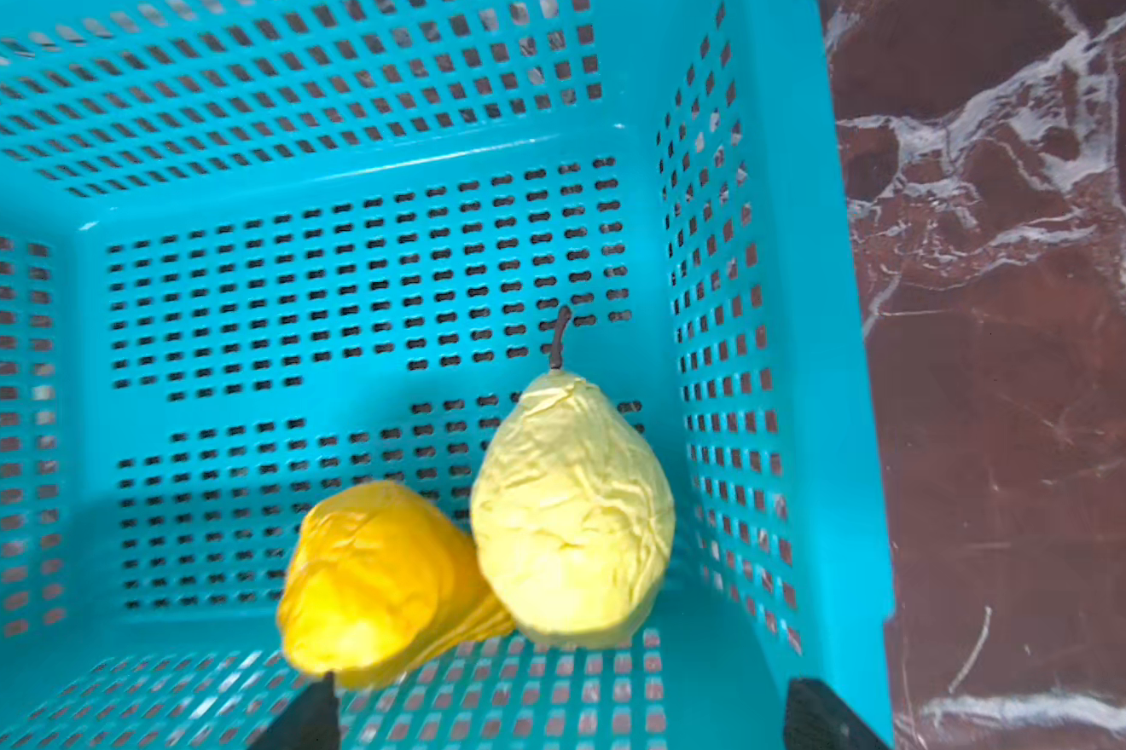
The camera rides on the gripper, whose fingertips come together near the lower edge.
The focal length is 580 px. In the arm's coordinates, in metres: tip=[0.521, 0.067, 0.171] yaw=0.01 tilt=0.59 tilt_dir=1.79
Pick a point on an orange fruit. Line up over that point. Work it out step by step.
Orange fruit: at (376, 579)
Where the gripper would land: (599, 592)
Gap right in the image: about -0.073 m
Gap up in the image: about 0.000 m
Image right, in the arm's axes = (cos(yaw), sin(yaw)) = (cos(0.01), sin(0.01)) = (1.000, 0.010)
Image up, in the arm's axes = (-sin(yaw), cos(yaw)) = (-0.010, 1.000)
Move = gap right * image right + gap up * image up = -0.073 * (1.000, 0.010) + 0.000 * (-0.010, 1.000) = (-0.073, -0.001) m
Target = tip + move = (0.521, 0.067) + (-0.073, -0.001) = (0.448, 0.066) m
Distance to move = sqrt((-0.073)^2 + (-0.001)^2) = 0.073 m
Lined up before moving (within 0.02 m)? 0.073 >= 0.02, so no
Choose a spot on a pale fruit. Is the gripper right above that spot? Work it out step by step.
Pale fruit: at (570, 509)
Where the gripper would land: (599, 592)
Gap right in the image: about -0.009 m
Gap up in the image: about 0.023 m
Image right, in the arm's axes = (cos(yaw), sin(yaw)) = (cos(0.01), sin(0.01)) = (1.000, 0.010)
Image up, in the arm's axes = (-sin(yaw), cos(yaw)) = (-0.010, 1.000)
Move = gap right * image right + gap up * image up = -0.009 * (1.000, 0.010) + 0.023 * (-0.010, 1.000) = (-0.009, 0.023) m
Target = tip + move = (0.521, 0.067) + (-0.009, 0.023) = (0.512, 0.090) m
Distance to move = sqrt((-0.009)^2 + 0.023^2) = 0.025 m
Lined up (within 0.02 m)? 0.025 >= 0.02, so no
